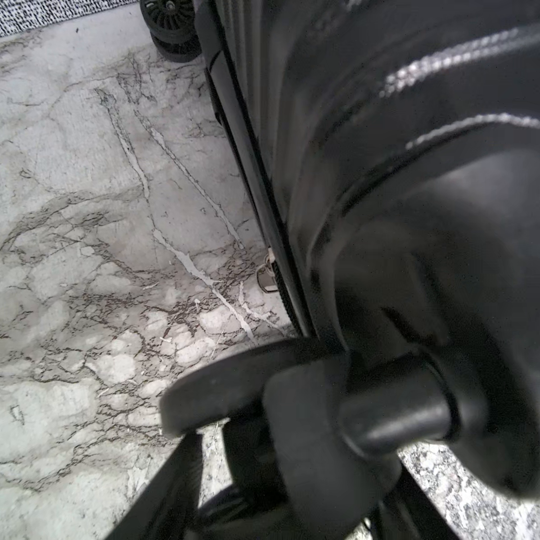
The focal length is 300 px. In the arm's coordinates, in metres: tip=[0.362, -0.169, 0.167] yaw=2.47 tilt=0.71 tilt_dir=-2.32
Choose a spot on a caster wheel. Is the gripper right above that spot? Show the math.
Caster wheel: pixel (321, 421)
Spot straight below the gripper: (261, 386)
Gap right in the image ≈ 0.007 m
Gap up in the image ≈ 0.014 m, after correcting for the viewing angle (in raw pixels, the point is below the landing spot)
Image right, in the arm's axes = (cos(yaw), sin(yaw)) = (cos(2.47), sin(2.47)) = (-0.783, 0.622)
Image up, in the arm's axes = (-sin(yaw), cos(yaw)) = (-0.622, -0.783)
Move = gap right × image right + gap up × image up = 0.007 × (-0.783, 0.622) + 0.014 × (-0.622, -0.783) = (-0.014, -0.007) m
New position = tip + move = (0.362, -0.169) + (-0.014, -0.007) = (0.348, -0.176) m
Distance to move = √((-0.014)² + (-0.007)²) = 0.016 m
Lined up (within 0.02 m)? 0.016 < 0.02, so yes
